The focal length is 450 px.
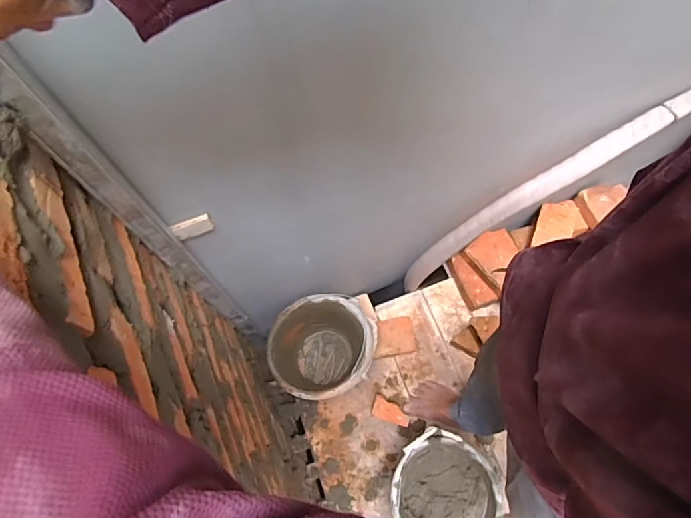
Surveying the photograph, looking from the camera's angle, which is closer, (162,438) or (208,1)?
(162,438)

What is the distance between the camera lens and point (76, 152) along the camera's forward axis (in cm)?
43.8

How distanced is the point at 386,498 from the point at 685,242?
1128 mm

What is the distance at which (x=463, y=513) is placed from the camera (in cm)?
105.1

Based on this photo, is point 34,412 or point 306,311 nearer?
point 34,412

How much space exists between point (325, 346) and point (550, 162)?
736 mm

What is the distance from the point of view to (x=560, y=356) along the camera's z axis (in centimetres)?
32.3

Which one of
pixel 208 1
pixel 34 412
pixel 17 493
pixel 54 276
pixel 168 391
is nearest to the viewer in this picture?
pixel 17 493

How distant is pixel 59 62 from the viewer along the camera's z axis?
1.243 feet

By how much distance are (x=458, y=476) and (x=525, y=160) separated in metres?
0.759

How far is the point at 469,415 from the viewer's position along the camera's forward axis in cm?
111.5

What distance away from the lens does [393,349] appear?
1.259 meters

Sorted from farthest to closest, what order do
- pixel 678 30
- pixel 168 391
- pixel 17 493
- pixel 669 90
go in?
pixel 669 90, pixel 678 30, pixel 168 391, pixel 17 493

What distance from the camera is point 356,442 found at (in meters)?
1.206

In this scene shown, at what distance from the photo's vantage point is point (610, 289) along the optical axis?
0.941 ft

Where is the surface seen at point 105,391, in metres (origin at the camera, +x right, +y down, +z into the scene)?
(-0.090, 0.050, 0.169)

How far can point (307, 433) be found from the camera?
4.003 ft

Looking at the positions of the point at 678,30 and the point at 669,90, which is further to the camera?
the point at 669,90

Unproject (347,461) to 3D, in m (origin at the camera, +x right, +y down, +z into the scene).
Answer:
(0.005, 0.534, 1.193)

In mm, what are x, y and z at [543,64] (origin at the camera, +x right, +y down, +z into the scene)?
(286, -280, 652)

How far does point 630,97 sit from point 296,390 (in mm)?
947

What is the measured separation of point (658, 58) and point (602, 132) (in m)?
0.196

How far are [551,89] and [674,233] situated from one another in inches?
23.40
